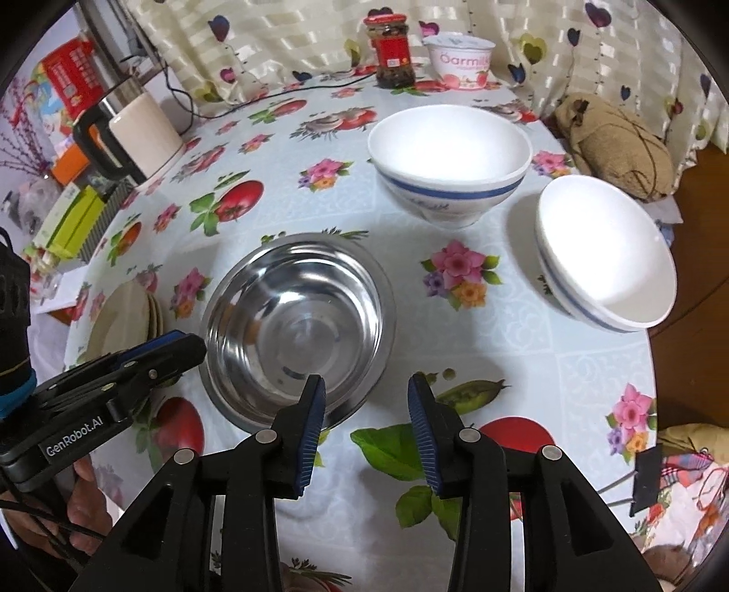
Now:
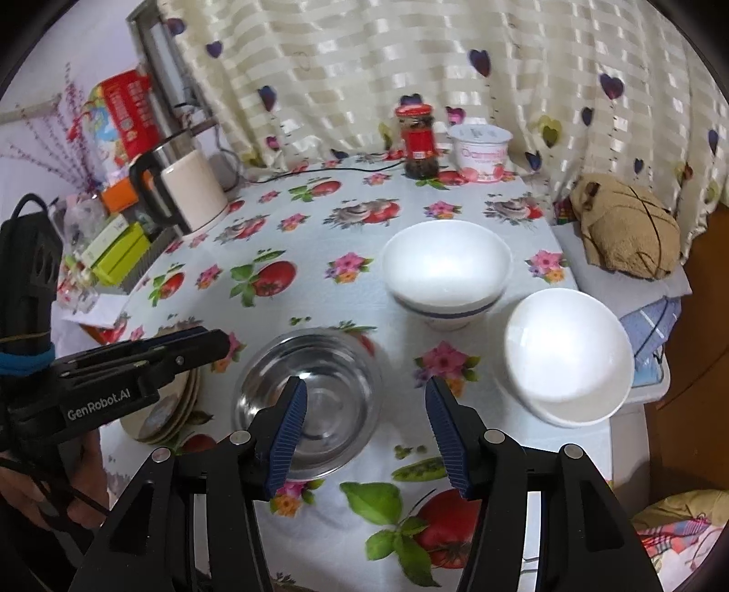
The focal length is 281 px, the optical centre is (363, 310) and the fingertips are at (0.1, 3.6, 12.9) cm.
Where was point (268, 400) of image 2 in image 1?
[244, 334]
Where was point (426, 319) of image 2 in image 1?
[437, 204]
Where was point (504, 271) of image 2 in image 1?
[523, 151]
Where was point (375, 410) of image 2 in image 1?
[387, 328]
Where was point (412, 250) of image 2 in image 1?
[406, 134]
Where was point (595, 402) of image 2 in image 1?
[646, 302]
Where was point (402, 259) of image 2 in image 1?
[394, 144]
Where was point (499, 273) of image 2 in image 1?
[516, 155]
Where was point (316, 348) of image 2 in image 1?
[298, 260]
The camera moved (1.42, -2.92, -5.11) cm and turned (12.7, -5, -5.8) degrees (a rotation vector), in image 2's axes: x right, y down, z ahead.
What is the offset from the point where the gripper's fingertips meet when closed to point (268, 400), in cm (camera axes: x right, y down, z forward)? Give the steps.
Same point in image 1: (244, 334)
Lens distortion: too large to triangulate
Estimated depth ≈ 23.5 cm
Right of the camera ≈ -8.6 cm
Down from the camera ≈ 8.2 cm
Offset = (right, down, depth) - fingertips = (-8.6, 8.2, 23.5) - (0.1, 3.6, 12.9) = (-8.7, 4.6, 10.6) cm
Between the fingers? no
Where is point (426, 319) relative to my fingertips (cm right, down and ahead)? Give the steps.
Same point in image 1: (437, 204)
Lens distortion: too large to triangulate
Estimated depth ≈ 20.5 cm
Right of the camera = (x - centre x) × depth / focal length = (426 - 363) × 20.5 / 281 = 4.6 cm
Down from the camera = (y - centre y) × depth / focal length = (319 - 310) × 20.5 / 281 = 0.7 cm
Offset = (right, down, depth) - fingertips = (4.6, 0.7, 20.5) - (0.1, 3.6, 12.9) = (4.5, -2.9, 7.6) cm
Between the fingers? no
